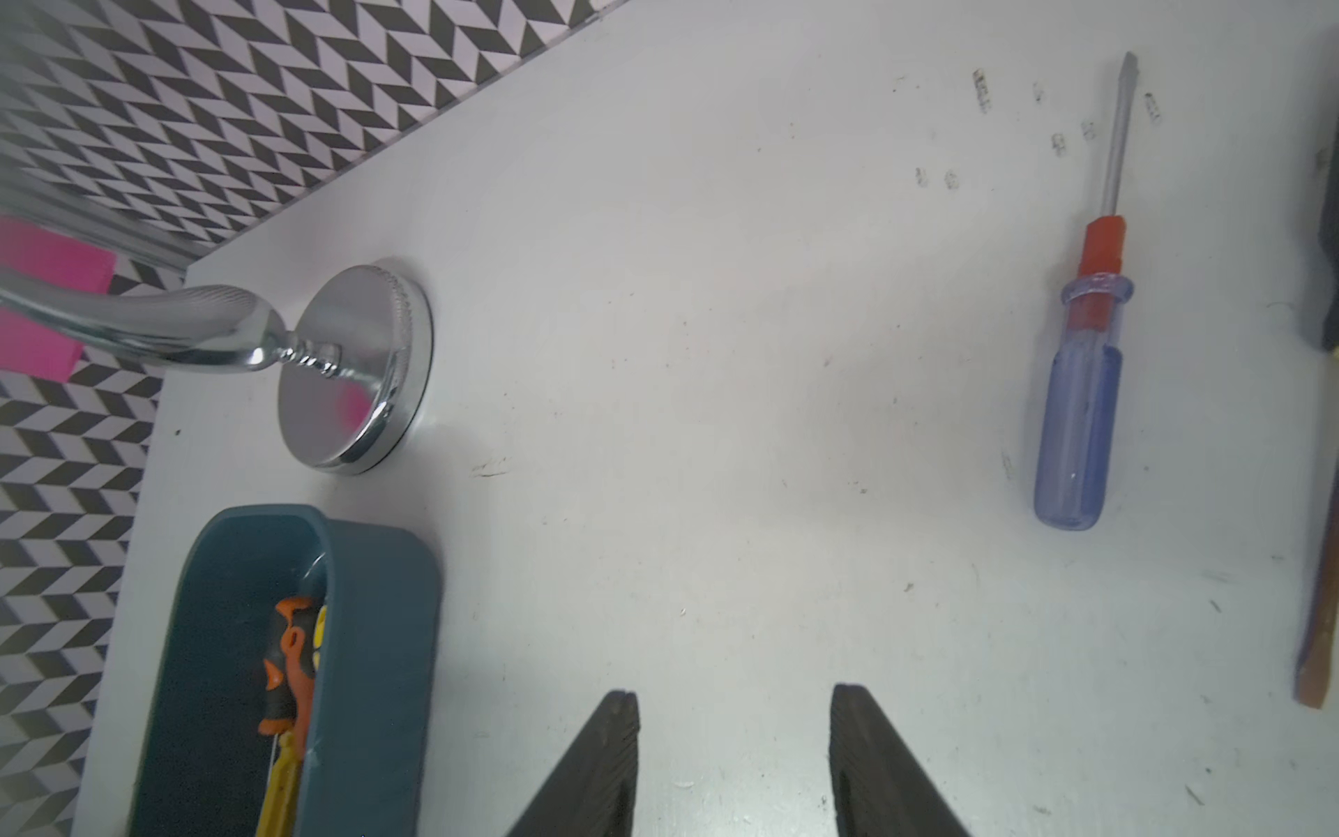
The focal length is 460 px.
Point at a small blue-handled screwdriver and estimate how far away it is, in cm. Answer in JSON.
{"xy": [1085, 367], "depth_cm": 16.0}
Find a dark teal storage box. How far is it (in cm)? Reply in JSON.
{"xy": [267, 553], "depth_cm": 32.1}
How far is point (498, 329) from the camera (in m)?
0.30
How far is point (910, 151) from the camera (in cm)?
21.6
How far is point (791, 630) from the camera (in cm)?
19.9
